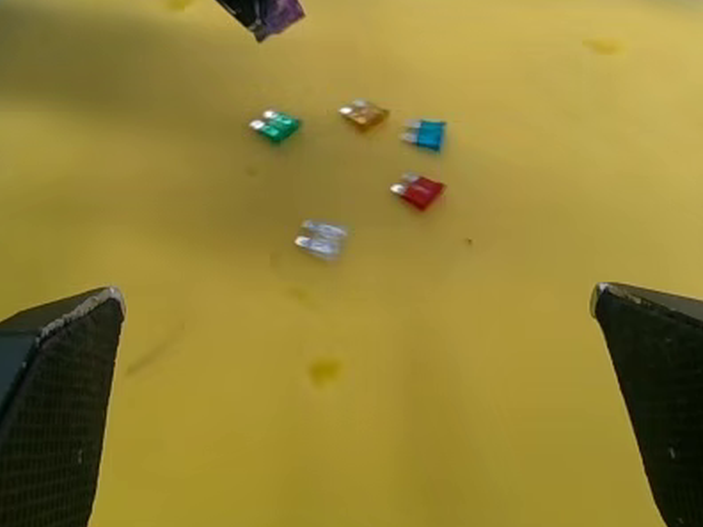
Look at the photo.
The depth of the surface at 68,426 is 7.7 cm.
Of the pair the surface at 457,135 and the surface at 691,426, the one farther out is the surface at 457,135.
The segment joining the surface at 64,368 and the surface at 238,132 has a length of 26.5 cm.
